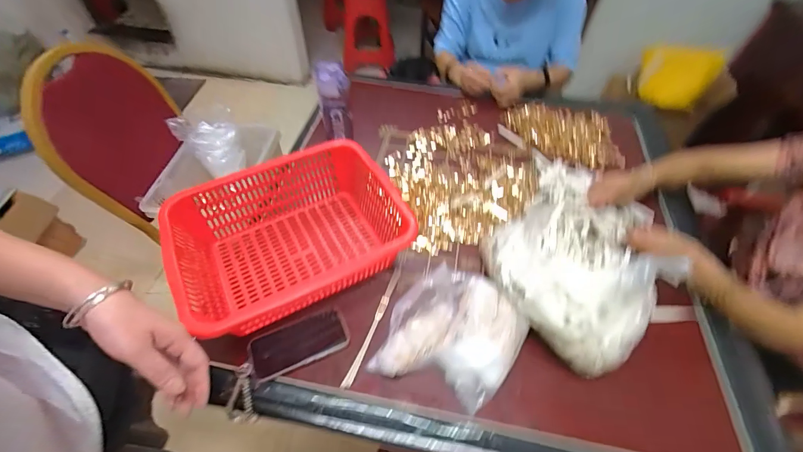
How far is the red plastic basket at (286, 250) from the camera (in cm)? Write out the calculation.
Edges: (166, 279), (402, 197)
Physical size ≈ 46.7 cm
Apparent size = √((402 − 166)² + (279 − 197)²) = 250 px
Focal length ≈ 350 px
Distance from the camera = focal length × physical size / apparent size = 350 × 46.7 / 250 = 65.4 cm
